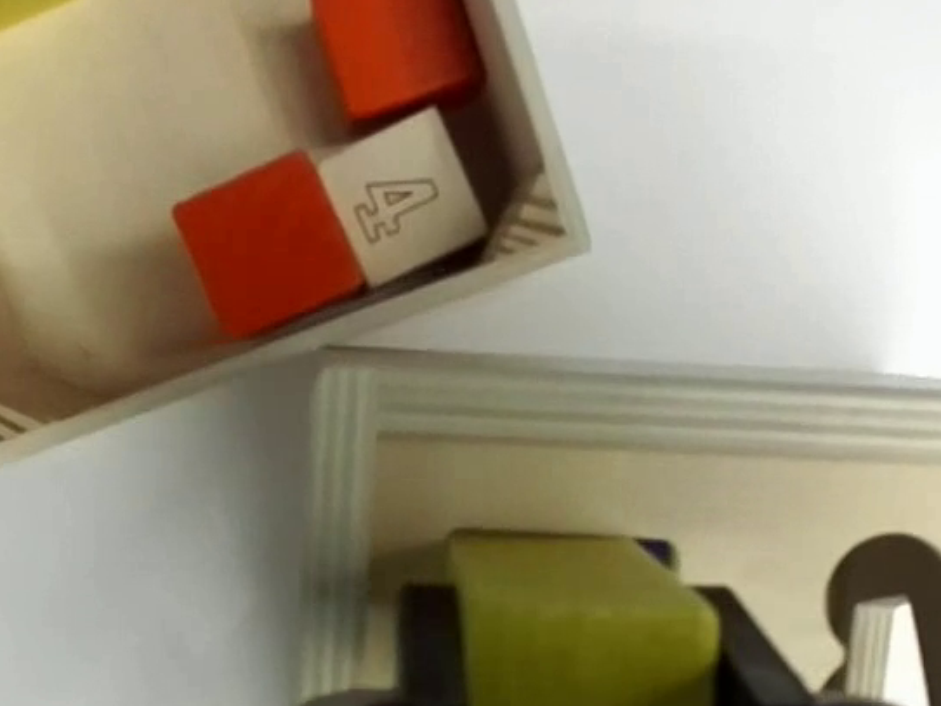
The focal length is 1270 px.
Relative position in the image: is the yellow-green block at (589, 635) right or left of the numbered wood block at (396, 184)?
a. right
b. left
a
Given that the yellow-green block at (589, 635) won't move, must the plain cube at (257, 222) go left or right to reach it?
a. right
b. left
a
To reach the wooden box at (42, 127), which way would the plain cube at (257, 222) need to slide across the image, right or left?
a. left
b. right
a
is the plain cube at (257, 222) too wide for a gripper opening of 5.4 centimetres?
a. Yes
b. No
b
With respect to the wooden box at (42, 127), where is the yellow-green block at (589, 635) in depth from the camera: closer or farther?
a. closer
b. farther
a
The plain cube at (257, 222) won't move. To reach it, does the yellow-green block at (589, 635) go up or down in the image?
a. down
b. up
b
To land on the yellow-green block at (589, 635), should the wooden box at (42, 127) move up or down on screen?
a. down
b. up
a
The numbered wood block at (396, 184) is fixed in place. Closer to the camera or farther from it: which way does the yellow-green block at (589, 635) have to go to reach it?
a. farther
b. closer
a
